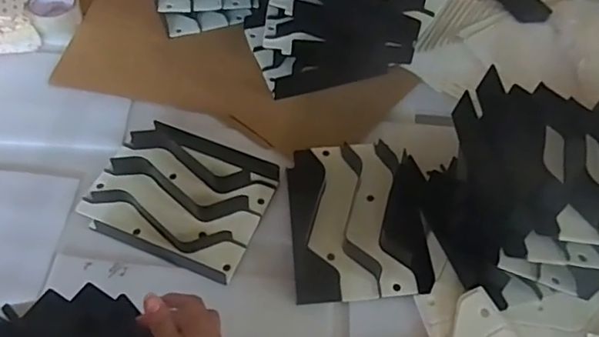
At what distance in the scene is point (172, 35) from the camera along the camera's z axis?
3.219 feet

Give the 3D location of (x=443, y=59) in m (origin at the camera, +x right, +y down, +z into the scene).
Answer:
(0.253, -0.192, 0.945)

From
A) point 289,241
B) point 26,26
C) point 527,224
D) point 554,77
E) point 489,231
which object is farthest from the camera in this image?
point 26,26

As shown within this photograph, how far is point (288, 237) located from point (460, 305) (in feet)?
0.820

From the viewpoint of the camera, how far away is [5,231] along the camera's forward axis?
781mm

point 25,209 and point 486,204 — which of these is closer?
point 486,204

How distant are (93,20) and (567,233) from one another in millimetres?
846

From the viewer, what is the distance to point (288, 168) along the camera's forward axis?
0.819 m

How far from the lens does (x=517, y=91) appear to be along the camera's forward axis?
0.701 m

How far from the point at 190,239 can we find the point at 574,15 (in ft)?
2.399

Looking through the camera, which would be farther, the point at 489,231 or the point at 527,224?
the point at 489,231

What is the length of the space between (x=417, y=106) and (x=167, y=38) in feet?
1.544

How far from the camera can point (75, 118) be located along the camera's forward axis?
88.0cm

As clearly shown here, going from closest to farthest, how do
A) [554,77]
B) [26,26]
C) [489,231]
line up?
[489,231] → [554,77] → [26,26]

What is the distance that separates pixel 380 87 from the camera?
959mm

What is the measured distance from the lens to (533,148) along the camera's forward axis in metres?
0.633

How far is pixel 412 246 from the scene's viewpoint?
74.7 centimetres

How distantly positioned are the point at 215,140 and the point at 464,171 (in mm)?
371

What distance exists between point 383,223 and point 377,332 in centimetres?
15.3

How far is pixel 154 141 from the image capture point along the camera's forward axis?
833 millimetres

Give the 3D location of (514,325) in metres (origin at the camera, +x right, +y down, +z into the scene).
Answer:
(0.289, 0.211, 0.719)

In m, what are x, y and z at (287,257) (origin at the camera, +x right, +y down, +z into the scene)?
(-0.017, 0.125, 0.751)

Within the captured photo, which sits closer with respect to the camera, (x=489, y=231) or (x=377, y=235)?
(x=489, y=231)
